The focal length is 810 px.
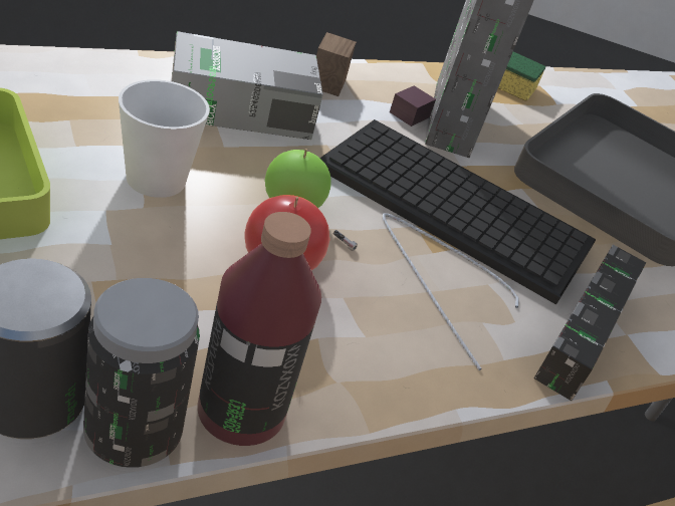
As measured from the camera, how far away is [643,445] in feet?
5.624

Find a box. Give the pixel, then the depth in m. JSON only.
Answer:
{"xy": [590, 323], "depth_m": 0.739}

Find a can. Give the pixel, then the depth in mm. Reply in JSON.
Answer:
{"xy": [29, 346], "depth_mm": 509}

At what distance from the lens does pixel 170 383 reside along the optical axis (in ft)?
1.711

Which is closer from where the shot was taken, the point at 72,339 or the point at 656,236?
the point at 72,339

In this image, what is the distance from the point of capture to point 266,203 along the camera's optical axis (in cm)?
73.0

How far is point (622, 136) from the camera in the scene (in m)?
1.135

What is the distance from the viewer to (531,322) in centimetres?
79.1

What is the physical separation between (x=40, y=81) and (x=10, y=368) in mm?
478

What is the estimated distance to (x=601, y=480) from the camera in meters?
1.616

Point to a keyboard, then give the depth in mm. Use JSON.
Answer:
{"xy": [461, 208], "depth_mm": 886}

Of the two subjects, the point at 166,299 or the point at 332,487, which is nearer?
the point at 166,299

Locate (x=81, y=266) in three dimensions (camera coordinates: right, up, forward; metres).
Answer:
(-0.221, -0.012, 0.710)

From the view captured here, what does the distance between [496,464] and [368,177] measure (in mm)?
908

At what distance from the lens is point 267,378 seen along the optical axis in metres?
0.561

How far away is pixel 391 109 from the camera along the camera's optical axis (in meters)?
1.031

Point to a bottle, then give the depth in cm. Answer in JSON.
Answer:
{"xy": [260, 335], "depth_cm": 53.2}

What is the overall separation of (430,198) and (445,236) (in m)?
0.053

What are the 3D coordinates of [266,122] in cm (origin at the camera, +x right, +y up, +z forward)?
(-8.0, 14.7, 92.1)

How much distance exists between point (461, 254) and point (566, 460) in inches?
37.74

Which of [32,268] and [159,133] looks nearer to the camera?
[32,268]
